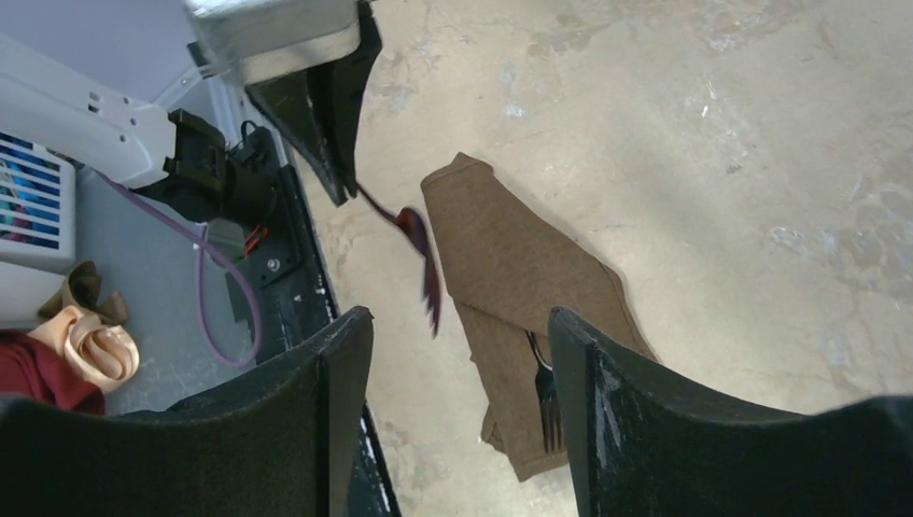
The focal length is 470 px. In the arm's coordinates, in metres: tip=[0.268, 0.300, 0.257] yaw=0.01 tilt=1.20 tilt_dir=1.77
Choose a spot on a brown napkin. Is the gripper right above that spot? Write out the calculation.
Brown napkin: pixel (518, 269)
Where the gripper would land: (602, 356)
Error right in the picture: about -0.052 m
Error up in the picture: about 0.067 m
Picture right, in the arm's axes = (cos(yaw), sin(yaw)) = (cos(0.01), sin(0.01)) = (1.000, 0.010)
Picture up, in the arm's axes = (-sin(yaw), cos(yaw)) = (-0.010, 1.000)
Move = error right * picture right + error up * picture up = -0.052 * (1.000, 0.010) + 0.067 * (-0.010, 1.000) = (-0.053, 0.066) m
Goal = tip + move = (0.268, 0.300) + (-0.053, 0.066) = (0.215, 0.366) m
Distance to move = sqrt((-0.053)^2 + 0.066^2) = 0.085 m
Lined up (within 0.02 m)? 0.085 >= 0.02, so no
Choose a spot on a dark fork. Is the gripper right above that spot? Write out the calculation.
Dark fork: pixel (549, 435)
Where the gripper would land: (602, 356)
Error right in the picture: about -0.035 m
Error up in the picture: about -0.057 m
Picture right, in the arm's axes = (cos(yaw), sin(yaw)) = (cos(0.01), sin(0.01)) = (1.000, 0.010)
Picture up, in the arm's axes = (-sin(yaw), cos(yaw)) = (-0.010, 1.000)
Move = error right * picture right + error up * picture up = -0.035 * (1.000, 0.010) + (-0.057) * (-0.010, 1.000) = (-0.034, -0.057) m
Goal = tip + move = (0.268, 0.300) + (-0.034, -0.057) = (0.234, 0.243) m
Distance to move = sqrt((-0.034)^2 + (-0.057)^2) = 0.066 m
Lined up (within 0.02 m)? 0.066 >= 0.02, so no
